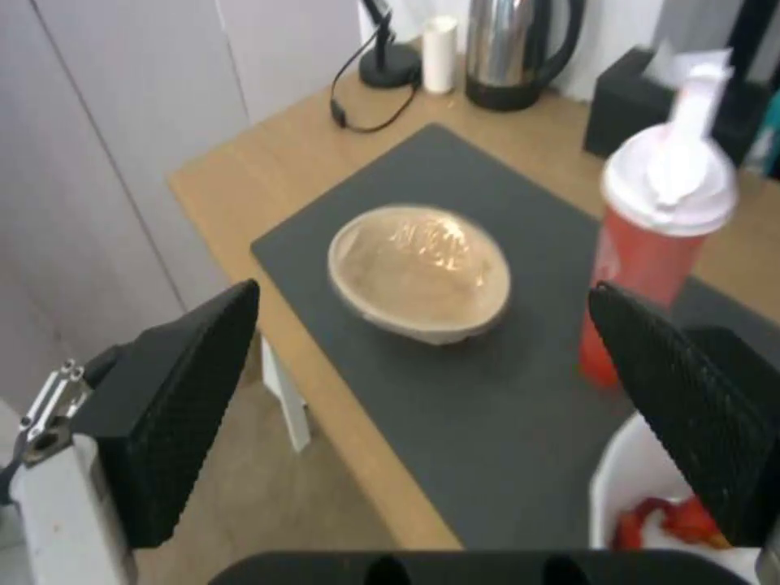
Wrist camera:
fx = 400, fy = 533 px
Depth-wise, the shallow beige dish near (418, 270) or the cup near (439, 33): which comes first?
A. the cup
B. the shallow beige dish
B
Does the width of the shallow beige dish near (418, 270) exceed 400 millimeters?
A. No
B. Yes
A
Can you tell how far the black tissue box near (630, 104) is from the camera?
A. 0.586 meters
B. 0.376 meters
A
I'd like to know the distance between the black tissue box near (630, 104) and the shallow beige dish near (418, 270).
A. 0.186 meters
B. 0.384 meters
B
